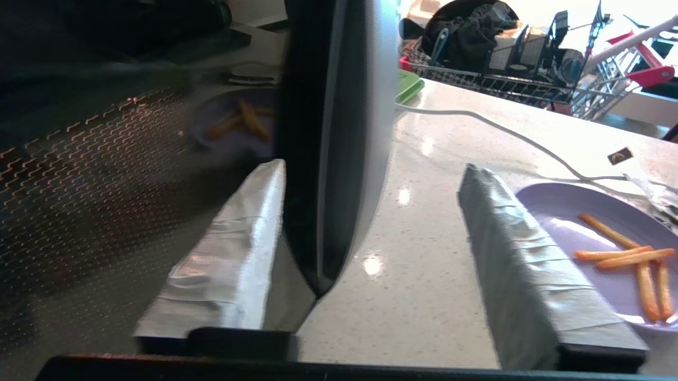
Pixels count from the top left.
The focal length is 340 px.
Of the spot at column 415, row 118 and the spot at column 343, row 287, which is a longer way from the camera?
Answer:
The spot at column 415, row 118.
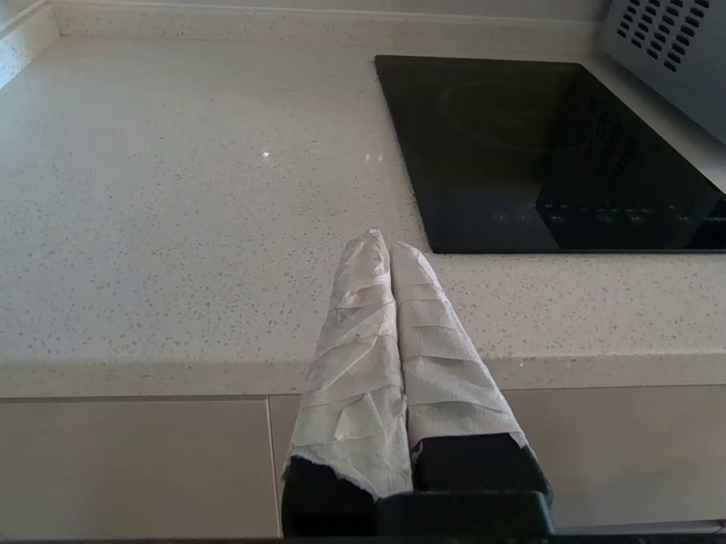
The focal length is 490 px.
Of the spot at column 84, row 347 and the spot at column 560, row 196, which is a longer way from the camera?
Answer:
The spot at column 560, row 196.
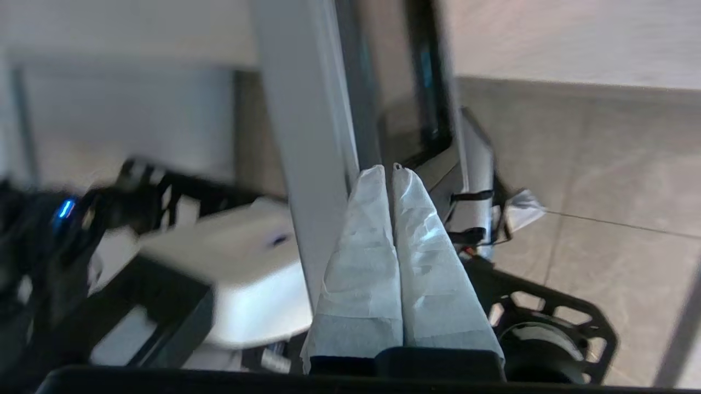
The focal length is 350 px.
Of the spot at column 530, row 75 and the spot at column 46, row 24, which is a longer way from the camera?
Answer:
The spot at column 46, row 24.
